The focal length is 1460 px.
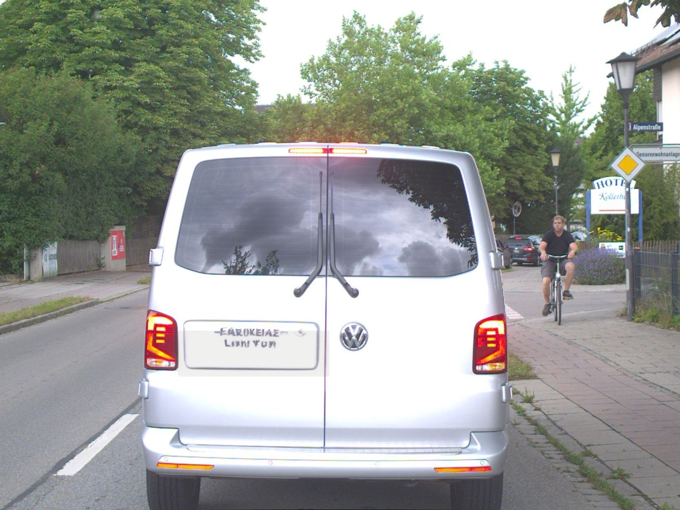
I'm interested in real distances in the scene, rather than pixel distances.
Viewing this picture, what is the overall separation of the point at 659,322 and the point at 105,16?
33949mm

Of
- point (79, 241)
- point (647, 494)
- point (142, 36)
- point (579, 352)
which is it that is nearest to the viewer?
point (647, 494)

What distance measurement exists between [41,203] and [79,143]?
1.93 meters

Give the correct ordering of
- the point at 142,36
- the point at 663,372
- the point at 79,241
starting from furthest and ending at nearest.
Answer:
the point at 142,36, the point at 79,241, the point at 663,372

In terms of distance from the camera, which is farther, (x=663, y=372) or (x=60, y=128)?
(x=60, y=128)

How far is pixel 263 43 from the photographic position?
5664cm

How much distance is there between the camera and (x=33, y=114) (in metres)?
39.1

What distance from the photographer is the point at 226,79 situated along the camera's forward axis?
56.0 m

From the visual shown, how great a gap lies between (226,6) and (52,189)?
1773 centimetres

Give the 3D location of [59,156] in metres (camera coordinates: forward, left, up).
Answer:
(39.13, 7.56, 2.63)

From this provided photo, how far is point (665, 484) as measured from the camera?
881 centimetres

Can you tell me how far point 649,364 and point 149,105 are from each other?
37159 mm

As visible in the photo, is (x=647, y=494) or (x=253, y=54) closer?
(x=647, y=494)

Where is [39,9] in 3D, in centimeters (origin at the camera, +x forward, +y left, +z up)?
(5234, 1084, 878)

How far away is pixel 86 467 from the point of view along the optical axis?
9.48 meters

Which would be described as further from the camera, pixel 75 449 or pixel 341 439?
pixel 75 449

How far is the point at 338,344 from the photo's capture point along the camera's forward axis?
268 inches

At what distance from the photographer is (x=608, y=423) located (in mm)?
11567

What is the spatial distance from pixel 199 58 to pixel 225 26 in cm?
369

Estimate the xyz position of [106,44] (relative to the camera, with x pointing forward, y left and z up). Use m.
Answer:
(50.92, 8.20, 7.33)

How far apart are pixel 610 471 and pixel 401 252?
321 cm

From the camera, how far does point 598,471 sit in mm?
9242

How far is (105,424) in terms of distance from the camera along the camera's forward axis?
11.5 meters
